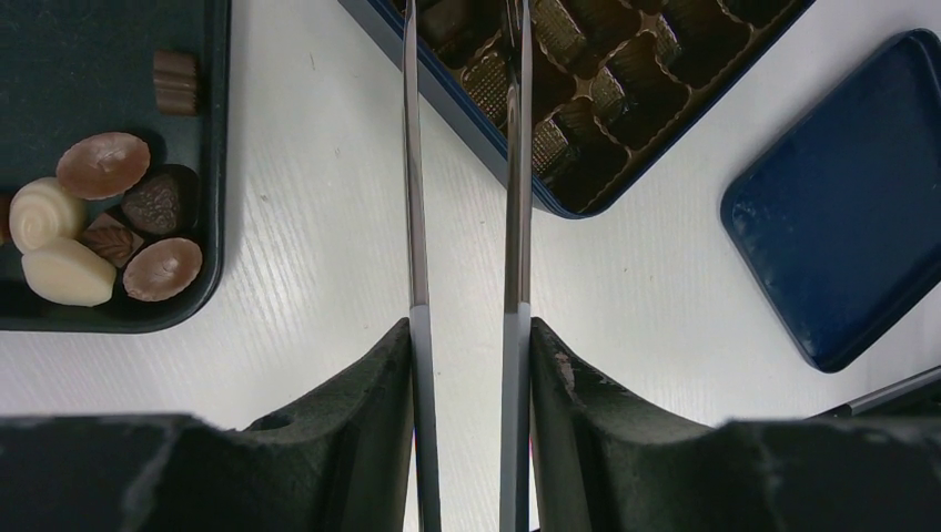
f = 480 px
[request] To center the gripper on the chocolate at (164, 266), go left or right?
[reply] Left
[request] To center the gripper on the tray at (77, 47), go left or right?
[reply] Left
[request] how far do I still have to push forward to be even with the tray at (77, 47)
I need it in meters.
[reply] Around 0.12 m
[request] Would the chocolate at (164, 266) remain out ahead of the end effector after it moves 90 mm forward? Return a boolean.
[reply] False
